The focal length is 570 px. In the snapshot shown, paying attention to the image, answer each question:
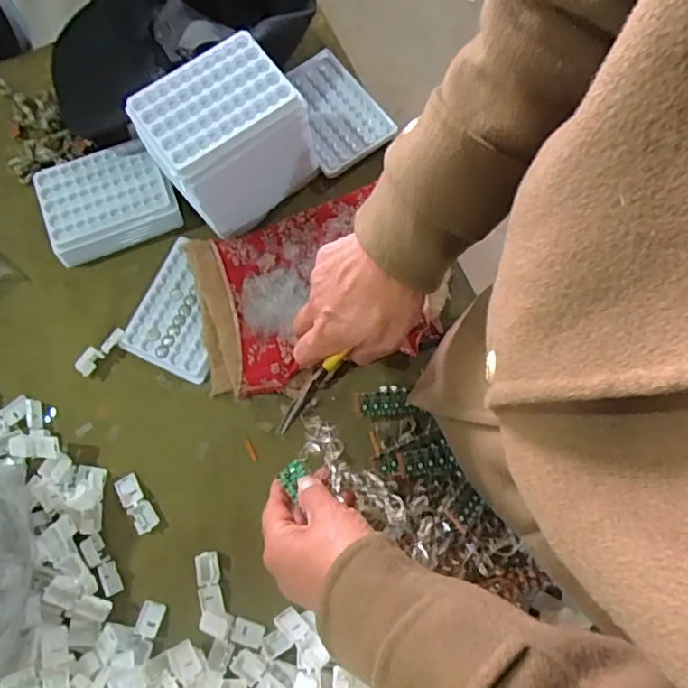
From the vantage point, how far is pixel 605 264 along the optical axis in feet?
0.614

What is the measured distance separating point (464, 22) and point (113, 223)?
1.313m

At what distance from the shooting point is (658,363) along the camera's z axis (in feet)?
0.569

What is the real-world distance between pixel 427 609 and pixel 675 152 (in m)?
0.232

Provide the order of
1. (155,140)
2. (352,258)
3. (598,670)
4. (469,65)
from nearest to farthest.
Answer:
(598,670)
(469,65)
(352,258)
(155,140)

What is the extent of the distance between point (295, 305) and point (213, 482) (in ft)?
0.601

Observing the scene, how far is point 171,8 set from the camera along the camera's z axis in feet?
1.909

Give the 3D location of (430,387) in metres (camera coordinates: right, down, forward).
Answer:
(0.071, 0.036, 0.471)

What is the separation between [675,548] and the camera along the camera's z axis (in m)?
0.170

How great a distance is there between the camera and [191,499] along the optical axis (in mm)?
522

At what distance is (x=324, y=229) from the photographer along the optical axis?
1.877 feet

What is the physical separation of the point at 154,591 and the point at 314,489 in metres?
0.209

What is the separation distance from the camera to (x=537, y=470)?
220 mm

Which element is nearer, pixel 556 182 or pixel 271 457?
pixel 556 182

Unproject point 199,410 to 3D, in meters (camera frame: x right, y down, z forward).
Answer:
(-0.138, 0.064, 0.545)

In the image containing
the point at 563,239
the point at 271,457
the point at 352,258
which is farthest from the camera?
the point at 271,457

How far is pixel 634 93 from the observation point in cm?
17.1

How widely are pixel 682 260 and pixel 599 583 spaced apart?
108 millimetres

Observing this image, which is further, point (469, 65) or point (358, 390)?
point (358, 390)

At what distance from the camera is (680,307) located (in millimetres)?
172

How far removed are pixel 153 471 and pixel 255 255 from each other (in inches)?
8.97

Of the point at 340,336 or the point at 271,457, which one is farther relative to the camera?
the point at 271,457

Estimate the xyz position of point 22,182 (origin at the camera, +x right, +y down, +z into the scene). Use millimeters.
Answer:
(-342, -171, 604)
